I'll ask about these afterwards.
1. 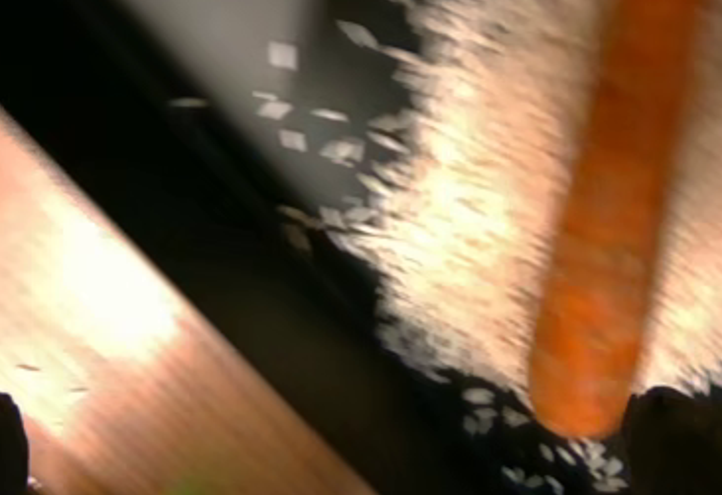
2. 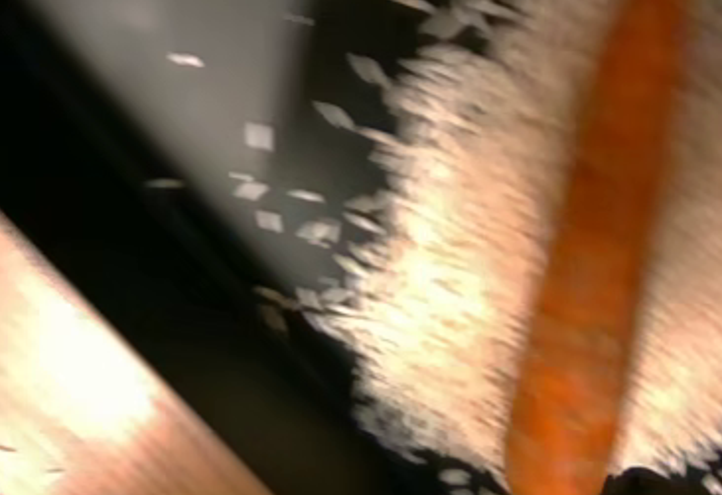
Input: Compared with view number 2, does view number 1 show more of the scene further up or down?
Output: down
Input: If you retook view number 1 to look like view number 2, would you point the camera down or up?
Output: up
